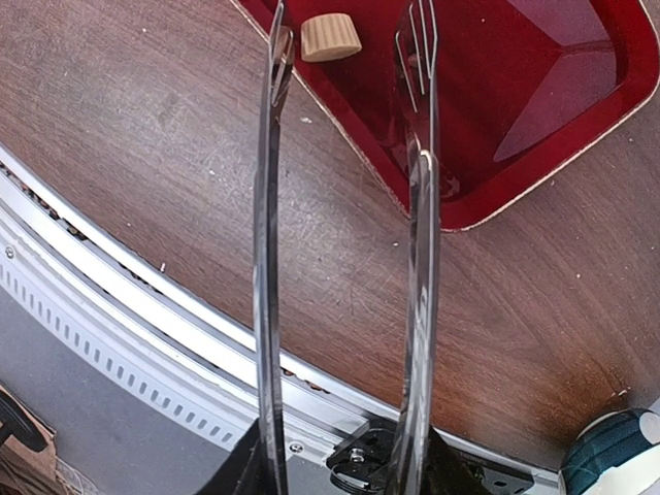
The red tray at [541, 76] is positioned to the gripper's right.
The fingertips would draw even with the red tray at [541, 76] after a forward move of 9.4 cm.
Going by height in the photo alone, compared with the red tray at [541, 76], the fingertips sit lower.
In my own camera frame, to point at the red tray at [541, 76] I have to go up.
